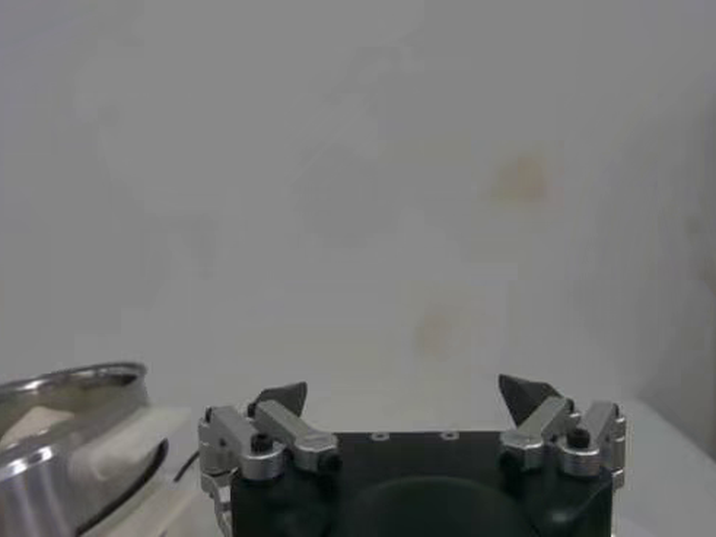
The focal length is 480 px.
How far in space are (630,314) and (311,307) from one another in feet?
1.446

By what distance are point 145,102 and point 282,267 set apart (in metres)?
0.301

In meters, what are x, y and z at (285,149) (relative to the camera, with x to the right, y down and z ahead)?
(-0.100, -0.164, 0.671)

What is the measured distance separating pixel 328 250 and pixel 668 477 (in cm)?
47.5

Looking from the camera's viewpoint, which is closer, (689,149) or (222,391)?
(689,149)

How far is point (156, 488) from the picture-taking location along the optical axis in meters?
0.380

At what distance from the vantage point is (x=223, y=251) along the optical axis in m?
0.696

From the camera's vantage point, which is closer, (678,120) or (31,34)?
(678,120)

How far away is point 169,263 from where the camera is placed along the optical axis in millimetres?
708

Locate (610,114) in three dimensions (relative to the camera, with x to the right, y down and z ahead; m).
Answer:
(0.331, -0.202, 0.614)

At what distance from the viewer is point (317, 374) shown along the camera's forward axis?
696 mm

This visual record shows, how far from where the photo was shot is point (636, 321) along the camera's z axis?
2.077 ft

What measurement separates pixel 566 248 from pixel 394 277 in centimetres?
23.7

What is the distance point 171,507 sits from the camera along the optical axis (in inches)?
14.21

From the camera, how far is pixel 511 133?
63.1 cm

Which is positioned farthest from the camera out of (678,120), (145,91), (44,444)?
(145,91)

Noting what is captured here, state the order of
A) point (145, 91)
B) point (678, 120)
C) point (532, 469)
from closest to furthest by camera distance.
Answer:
point (532, 469) → point (678, 120) → point (145, 91)

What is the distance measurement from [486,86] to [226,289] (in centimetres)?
45.4

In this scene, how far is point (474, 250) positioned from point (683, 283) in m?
0.283

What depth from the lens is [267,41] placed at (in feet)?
2.168

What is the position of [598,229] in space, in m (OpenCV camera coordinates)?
(0.323, -0.052, 0.628)

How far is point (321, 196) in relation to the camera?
0.671 m

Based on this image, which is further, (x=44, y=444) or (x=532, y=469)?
(x=44, y=444)
